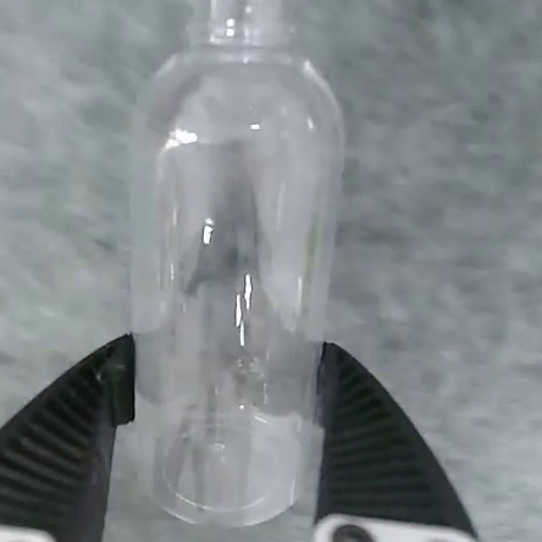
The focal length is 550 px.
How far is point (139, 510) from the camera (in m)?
0.168
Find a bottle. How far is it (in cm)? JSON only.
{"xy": [237, 172], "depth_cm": 11.5}
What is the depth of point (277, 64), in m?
0.113
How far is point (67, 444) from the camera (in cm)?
9.8
